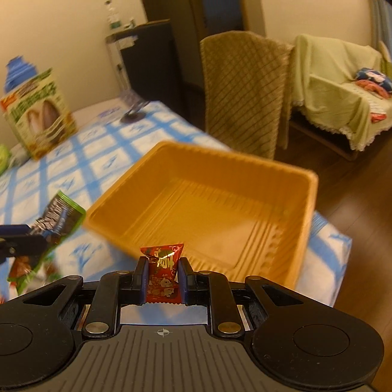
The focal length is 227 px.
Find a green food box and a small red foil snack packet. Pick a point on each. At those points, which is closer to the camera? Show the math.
Green food box: at (39, 115), depth: about 58.0 cm
Small red foil snack packet: at (164, 276), depth: about 12.6 cm
Comparison: 12.6 < 58.0
Answer: small red foil snack packet
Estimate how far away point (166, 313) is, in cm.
25.1
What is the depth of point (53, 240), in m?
0.18
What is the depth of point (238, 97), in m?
0.80
